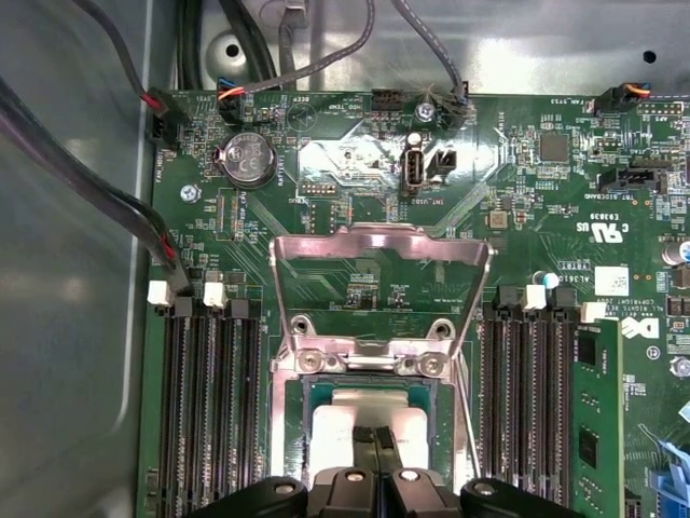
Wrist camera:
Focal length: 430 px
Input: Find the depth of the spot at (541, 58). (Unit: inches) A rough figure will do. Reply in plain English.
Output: Seen from the camera, the spot at (541, 58) lies at a depth of 7 in.
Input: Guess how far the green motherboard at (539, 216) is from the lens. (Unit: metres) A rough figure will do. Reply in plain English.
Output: The camera is separated from the green motherboard at (539, 216) by 0.17 m.
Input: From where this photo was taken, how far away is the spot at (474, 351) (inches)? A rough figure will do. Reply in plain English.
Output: The spot at (474, 351) has a depth from the camera of 6 in.
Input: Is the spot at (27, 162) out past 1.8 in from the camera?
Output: Yes
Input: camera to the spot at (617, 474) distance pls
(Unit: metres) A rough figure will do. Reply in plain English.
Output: From the lens, the spot at (617, 474) is about 0.13 m away.
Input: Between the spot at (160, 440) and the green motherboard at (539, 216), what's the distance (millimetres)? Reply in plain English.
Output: Straight-line distance, the spot at (160, 440) to the green motherboard at (539, 216): 174 mm.
